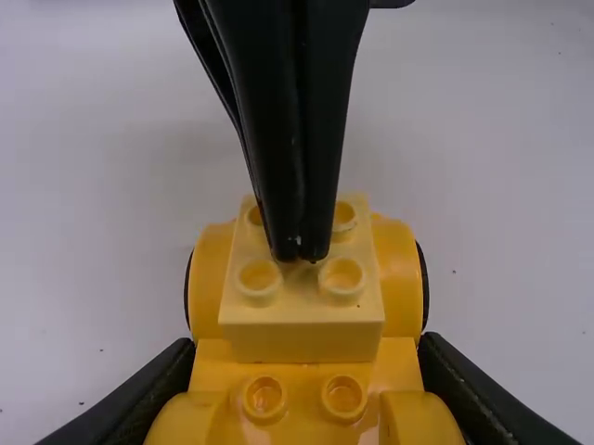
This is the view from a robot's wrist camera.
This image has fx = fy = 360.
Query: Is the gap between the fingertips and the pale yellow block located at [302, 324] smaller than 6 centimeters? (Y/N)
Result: Y.
